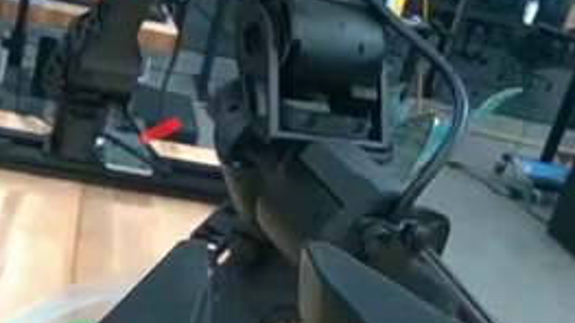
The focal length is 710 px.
Find the difference in distance from the camera, point [66, 295] versus point [383, 304]. Report lengths in m. Number only.
Answer:
0.346
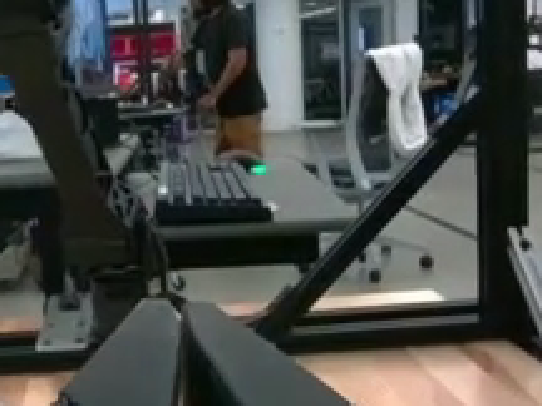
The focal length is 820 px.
Find the difference in distance from the camera, point [191, 251] versus point [86, 169]. Report lengths in m. Number only.
Answer:
0.417
